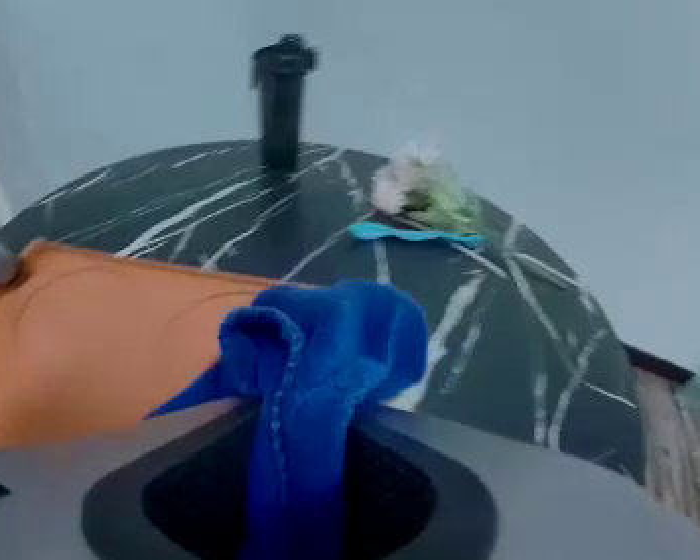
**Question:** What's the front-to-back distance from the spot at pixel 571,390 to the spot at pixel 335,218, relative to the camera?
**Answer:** ~5.7 inches

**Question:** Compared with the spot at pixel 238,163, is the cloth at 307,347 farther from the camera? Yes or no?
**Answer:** no

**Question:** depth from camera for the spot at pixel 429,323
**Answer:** ~11.3 inches

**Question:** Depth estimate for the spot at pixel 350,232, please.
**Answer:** ~14.9 inches

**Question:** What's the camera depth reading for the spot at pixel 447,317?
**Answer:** ~11.7 inches

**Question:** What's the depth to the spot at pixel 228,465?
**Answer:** ~3.0 inches

